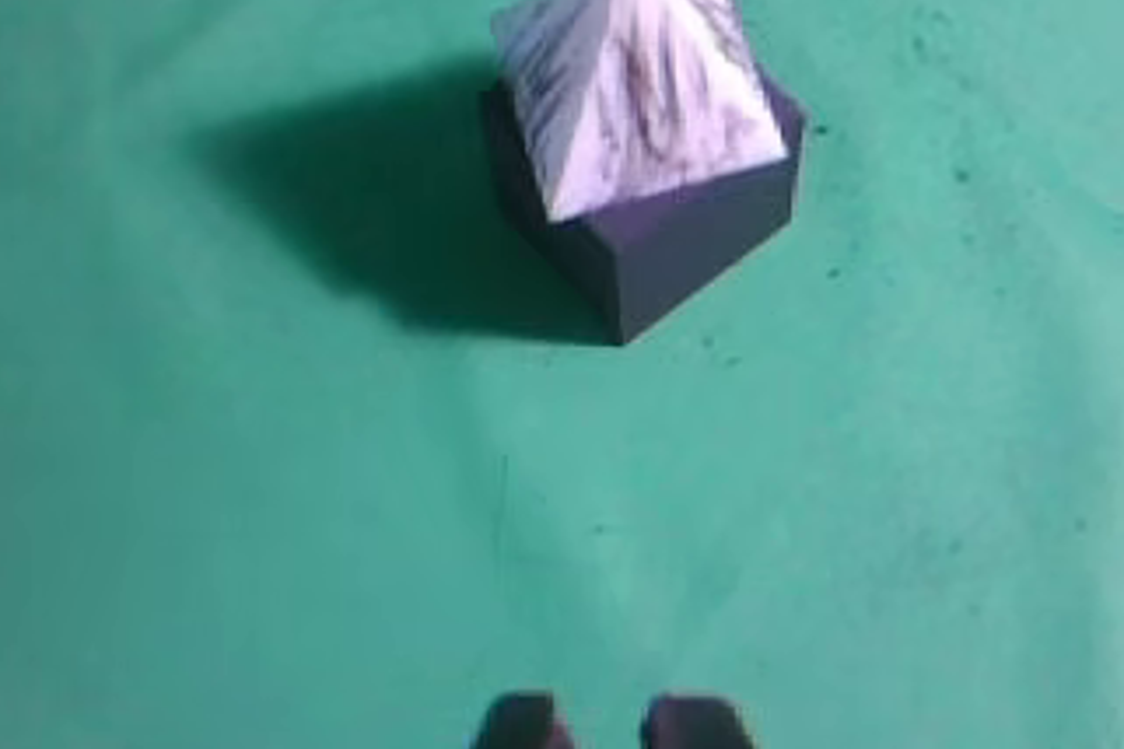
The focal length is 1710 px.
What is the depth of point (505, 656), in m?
0.438
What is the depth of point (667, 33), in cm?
41.4
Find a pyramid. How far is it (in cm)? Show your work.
Pixel: (628, 64)
Edges: (517, 113), (743, 38)
Apparent size = sqrt((743 - 517)^2 + (113 - 38)^2) = 238 px
Physical size ≈ 5.9 cm
Distance from the camera = focal length * physical size / apparent size = 1710 * 5.9 / 238 = 42.4 cm
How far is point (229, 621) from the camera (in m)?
0.448
